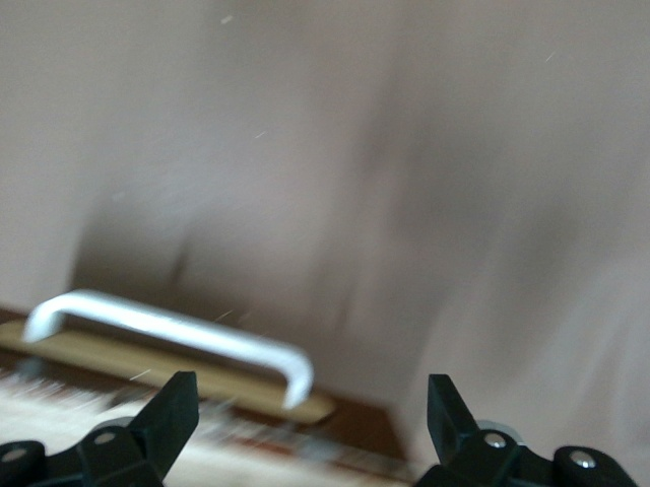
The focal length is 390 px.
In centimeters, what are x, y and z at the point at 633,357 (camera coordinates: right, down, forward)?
(34.6, 12.5, 44.3)

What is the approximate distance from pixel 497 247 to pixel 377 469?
265 millimetres

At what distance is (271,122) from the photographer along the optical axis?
1.212 ft

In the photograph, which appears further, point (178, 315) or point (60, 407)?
point (178, 315)

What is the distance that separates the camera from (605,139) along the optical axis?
400mm

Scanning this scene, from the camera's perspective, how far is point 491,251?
16.09 inches

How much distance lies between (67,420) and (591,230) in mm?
485

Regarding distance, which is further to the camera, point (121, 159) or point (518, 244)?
point (518, 244)

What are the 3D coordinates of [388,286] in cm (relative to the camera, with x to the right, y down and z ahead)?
(6.2, 4.0, 40.5)

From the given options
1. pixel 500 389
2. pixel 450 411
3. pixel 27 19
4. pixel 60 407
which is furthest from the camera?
pixel 500 389

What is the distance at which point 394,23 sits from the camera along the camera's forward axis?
14.34 inches

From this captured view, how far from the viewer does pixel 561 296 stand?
42.3cm

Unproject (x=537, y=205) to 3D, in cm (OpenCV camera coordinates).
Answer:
(21.7, -4.4, 40.5)

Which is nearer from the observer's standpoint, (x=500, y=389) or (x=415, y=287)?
(x=415, y=287)

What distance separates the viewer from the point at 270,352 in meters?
0.267

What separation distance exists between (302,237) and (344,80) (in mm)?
155

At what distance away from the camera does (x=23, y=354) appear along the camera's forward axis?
0.826ft

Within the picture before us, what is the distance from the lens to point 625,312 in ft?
1.420

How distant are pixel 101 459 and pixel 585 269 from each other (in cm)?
46.5

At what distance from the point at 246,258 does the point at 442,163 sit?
215 millimetres

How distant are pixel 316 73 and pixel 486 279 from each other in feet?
0.883

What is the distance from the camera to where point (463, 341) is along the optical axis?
422mm

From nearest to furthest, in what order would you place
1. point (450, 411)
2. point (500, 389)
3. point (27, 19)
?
1. point (450, 411)
2. point (27, 19)
3. point (500, 389)
